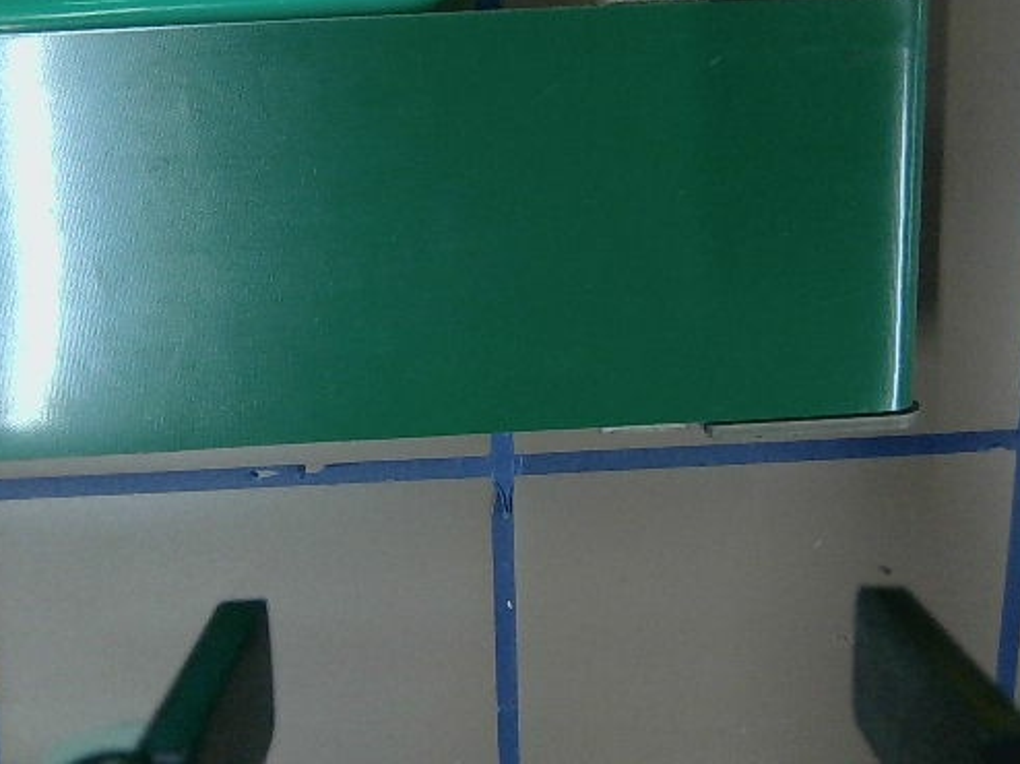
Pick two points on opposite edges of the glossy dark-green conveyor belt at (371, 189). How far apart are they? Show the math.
Physical span ~ 14.7 cm
Edges: (363, 20), (384, 436)
Apparent span = sqrt((384 - 363)**2 + (436 - 20)**2) = 417 px
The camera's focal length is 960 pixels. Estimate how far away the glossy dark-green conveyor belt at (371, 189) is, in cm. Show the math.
Depth = focal length * physical span / apparent span = 960 * 14.7 / 417 = 33.8 cm
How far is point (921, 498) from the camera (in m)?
0.44
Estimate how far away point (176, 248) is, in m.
0.33
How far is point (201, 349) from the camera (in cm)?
34.1
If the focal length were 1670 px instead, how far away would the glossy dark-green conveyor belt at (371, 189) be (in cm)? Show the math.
Depth = focal length * physical span / apparent span = 1670 * 14.7 / 417 = 58.9 cm
